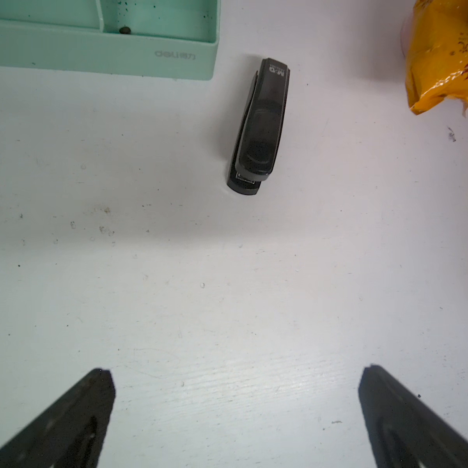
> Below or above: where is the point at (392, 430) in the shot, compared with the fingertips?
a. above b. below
b. below
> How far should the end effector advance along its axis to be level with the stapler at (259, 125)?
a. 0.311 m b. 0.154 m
b. 0.154 m
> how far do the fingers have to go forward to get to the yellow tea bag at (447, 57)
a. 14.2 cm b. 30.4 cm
a. 14.2 cm
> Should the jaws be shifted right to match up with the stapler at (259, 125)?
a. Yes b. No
a. Yes
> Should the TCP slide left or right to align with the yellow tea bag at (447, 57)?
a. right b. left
a. right
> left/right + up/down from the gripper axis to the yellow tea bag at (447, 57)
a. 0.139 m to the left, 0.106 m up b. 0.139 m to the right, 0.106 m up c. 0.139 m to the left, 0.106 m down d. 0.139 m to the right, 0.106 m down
b. 0.139 m to the right, 0.106 m up
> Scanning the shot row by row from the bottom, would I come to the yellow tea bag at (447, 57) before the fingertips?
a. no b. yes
a. no
